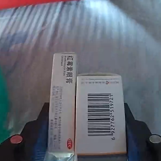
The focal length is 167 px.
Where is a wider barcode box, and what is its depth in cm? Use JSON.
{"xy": [100, 119], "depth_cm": 9.5}
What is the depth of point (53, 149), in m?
0.087
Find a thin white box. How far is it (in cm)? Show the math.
Location: (62, 103)
Opposite edges: (49, 104), (75, 105)
Size in pixels = sqrt((75 - 49)^2 + (105 - 104)^2) = 26 px
Actual size ≈ 1.6 cm
Distance from the camera = focal length * actual size / size in pixels = 167 * 1.6 / 26 = 10.3 cm
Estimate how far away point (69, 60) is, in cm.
12.1
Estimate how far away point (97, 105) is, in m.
0.100
